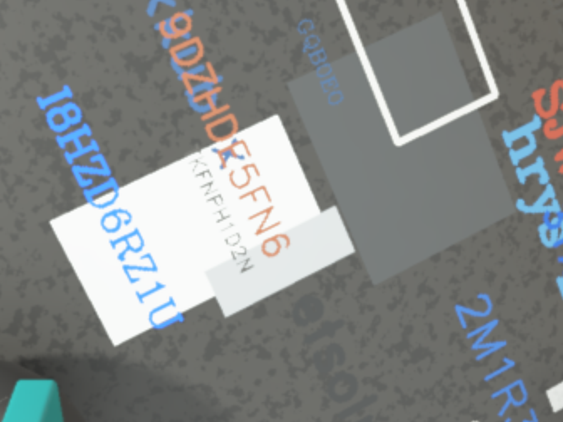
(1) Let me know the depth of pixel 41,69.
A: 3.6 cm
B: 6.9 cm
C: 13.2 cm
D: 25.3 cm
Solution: D: 25.3 cm
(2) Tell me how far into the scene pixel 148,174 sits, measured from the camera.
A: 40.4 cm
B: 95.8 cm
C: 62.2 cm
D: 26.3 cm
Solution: D: 26.3 cm
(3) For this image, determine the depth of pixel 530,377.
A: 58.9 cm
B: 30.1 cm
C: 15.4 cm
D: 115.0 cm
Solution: B: 30.1 cm
